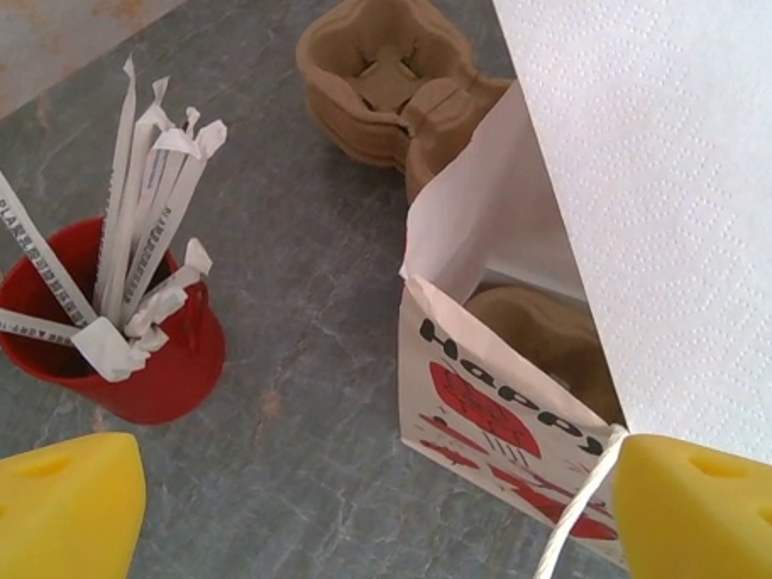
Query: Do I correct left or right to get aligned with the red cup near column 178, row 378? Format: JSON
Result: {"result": "left"}
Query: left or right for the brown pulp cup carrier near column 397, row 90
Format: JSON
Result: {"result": "right"}
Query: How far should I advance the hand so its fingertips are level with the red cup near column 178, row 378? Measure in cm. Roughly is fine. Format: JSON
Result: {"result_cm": 24}
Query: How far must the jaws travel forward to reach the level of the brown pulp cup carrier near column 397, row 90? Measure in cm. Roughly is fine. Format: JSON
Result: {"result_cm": 40}
